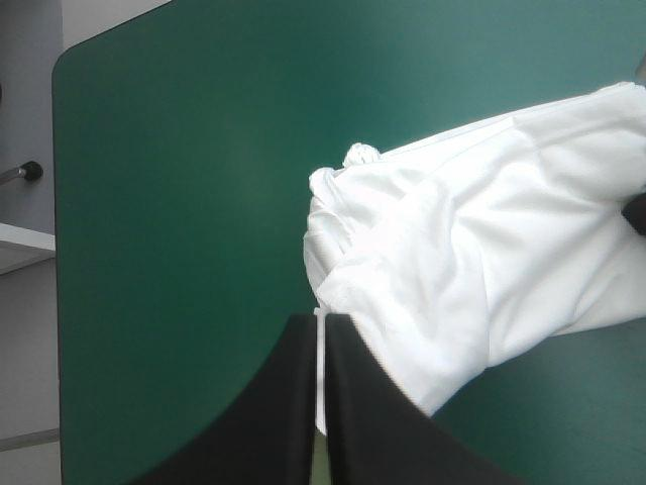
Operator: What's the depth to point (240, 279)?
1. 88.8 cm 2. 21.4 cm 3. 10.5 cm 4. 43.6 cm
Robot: 4
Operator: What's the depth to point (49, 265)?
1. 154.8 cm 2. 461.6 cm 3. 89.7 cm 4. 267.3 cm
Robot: 1
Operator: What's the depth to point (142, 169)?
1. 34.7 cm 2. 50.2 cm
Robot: 2
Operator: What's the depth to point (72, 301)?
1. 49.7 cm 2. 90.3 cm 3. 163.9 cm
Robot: 1
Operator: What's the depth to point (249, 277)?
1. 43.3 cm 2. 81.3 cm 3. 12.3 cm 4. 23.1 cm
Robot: 1
